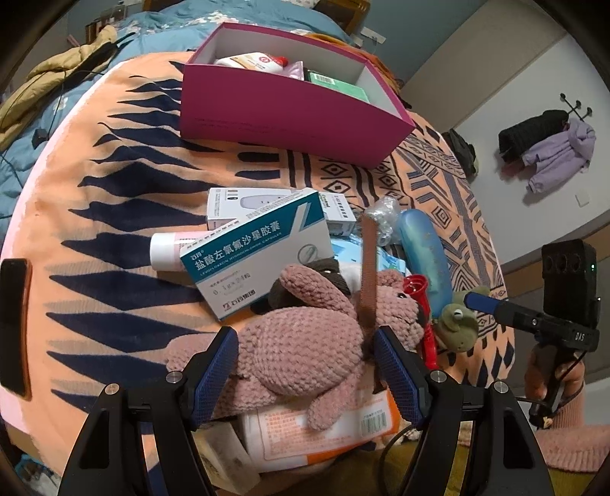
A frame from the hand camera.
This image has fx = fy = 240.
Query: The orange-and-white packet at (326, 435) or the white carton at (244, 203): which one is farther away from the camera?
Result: Farther: the white carton
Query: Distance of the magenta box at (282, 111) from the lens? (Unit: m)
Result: 0.222 metres or so.
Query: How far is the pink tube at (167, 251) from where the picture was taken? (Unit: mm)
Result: 164 millimetres from the camera.
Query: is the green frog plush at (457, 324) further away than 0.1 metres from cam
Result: Yes
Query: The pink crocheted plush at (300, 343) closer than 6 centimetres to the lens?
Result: No
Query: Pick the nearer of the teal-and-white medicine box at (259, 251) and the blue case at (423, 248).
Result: Should be the teal-and-white medicine box.
